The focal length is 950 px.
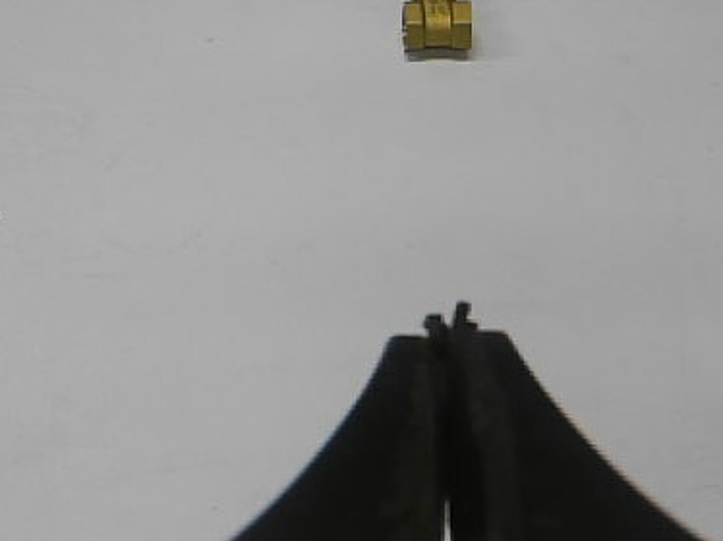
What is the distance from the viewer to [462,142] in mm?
442

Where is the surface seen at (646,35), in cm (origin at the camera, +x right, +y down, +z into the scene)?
(15.1, -12.4, 48.6)

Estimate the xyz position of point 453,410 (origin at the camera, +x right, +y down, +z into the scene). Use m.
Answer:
(0.011, 0.016, 0.113)

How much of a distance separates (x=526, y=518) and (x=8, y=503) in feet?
0.988

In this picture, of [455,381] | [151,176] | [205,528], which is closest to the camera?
[455,381]

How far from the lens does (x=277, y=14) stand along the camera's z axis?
496 mm

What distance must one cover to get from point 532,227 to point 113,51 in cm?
22.8

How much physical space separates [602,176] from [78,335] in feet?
0.767

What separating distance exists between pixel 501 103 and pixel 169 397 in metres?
0.210

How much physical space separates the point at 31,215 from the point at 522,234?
0.209 meters

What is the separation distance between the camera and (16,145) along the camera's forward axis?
44.0 cm

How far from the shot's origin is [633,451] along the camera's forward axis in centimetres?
35.0

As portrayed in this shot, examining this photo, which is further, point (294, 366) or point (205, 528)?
point (294, 366)

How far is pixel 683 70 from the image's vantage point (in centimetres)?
47.0

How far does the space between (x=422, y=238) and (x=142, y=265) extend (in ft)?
0.382

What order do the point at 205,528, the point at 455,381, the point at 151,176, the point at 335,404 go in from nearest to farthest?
the point at 455,381 → the point at 205,528 → the point at 335,404 → the point at 151,176

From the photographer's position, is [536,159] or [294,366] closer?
[294,366]

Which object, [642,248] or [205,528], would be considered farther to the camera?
[642,248]

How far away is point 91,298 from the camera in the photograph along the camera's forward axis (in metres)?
0.391

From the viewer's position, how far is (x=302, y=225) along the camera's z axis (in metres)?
0.413

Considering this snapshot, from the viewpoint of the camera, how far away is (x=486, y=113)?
0.453 meters

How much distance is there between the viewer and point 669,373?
368 millimetres

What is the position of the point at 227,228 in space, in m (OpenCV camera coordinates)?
(-0.057, -0.018, 0.412)
